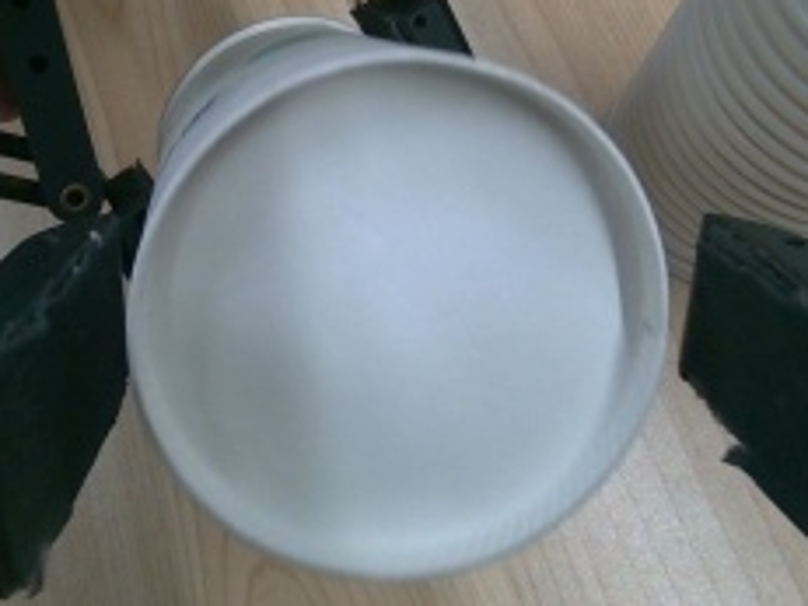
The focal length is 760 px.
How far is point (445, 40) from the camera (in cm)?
13.9
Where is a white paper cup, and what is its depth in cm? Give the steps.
Pixel: (397, 292)
Edges: (333, 568), (458, 57)
Size in pixels = √((458 - 333)² + (568 - 57)²) = 526 px
Real size ≈ 6.2 cm
Depth = focal length · real size / size in pixels = 760 · 6.2 / 526 = 9.0 cm
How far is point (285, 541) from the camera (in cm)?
9.1
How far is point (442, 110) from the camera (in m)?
0.09
